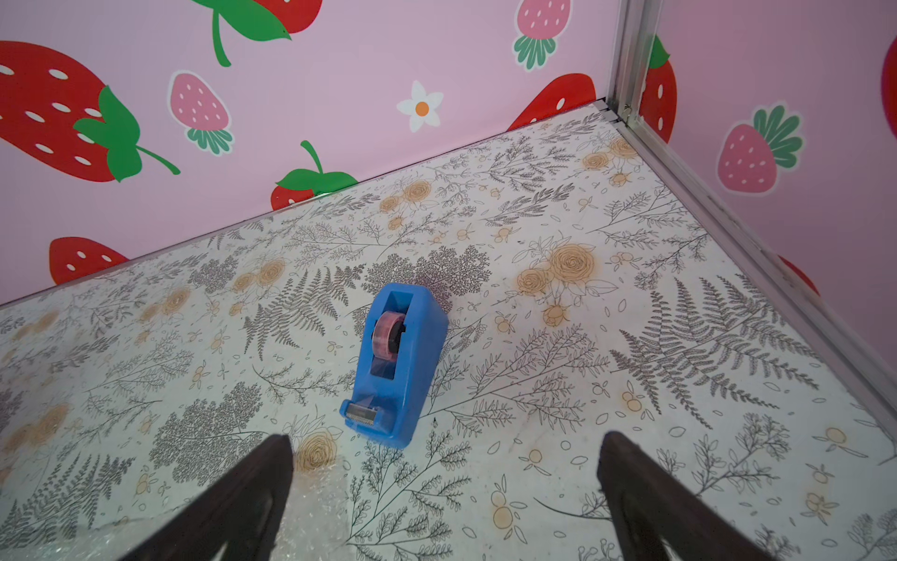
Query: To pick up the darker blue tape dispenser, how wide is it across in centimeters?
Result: 6.5 cm
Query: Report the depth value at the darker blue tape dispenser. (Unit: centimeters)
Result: 25.4 cm
